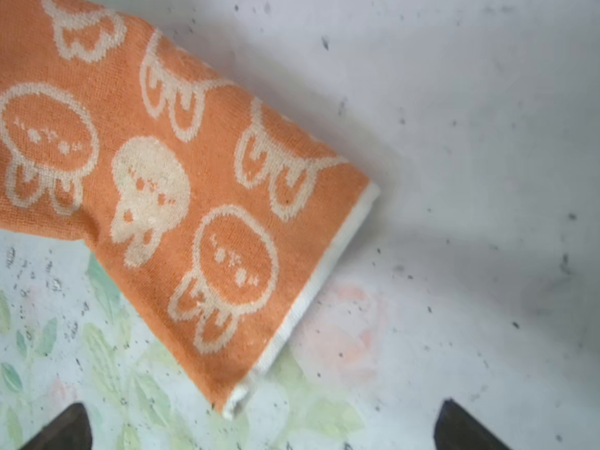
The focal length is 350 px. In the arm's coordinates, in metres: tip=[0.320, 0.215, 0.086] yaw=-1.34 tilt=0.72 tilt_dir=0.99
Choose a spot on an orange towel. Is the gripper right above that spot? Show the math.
Orange towel: at (79, 134)
Going straight down, the gripper lands at: (342, 346)
Gap right in the image: about -0.118 m
Gap up in the image: about 0.095 m
Image right, in the arm's axes = (cos(yaw), sin(yaw)) = (cos(-1.34), sin(-1.34)) = (0.229, -0.973)
Image up, in the arm's axes = (-sin(yaw), cos(yaw)) = (0.973, 0.229)
Move = gap right * image right + gap up * image up = -0.118 * (0.229, -0.973) + 0.095 * (0.973, 0.229) = (0.065, 0.137) m
Target = tip + move = (0.320, 0.215) + (0.065, 0.137) = (0.385, 0.352) m
Distance to move = sqrt(0.065^2 + 0.137^2) = 0.152 m
Lined up (within 0.02 m)? 0.152 >= 0.02, so no
